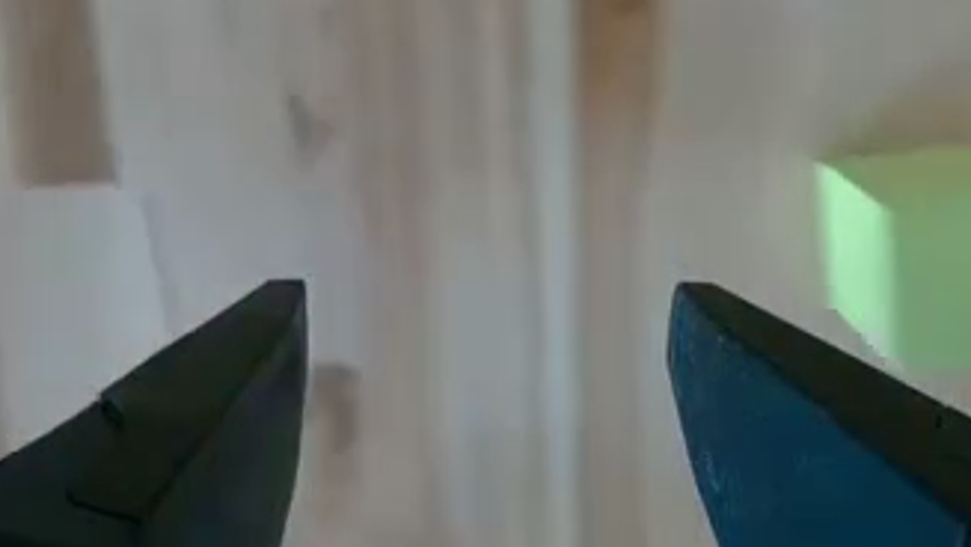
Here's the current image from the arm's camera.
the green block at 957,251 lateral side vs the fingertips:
Right
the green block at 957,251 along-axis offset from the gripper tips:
4.6 centimetres
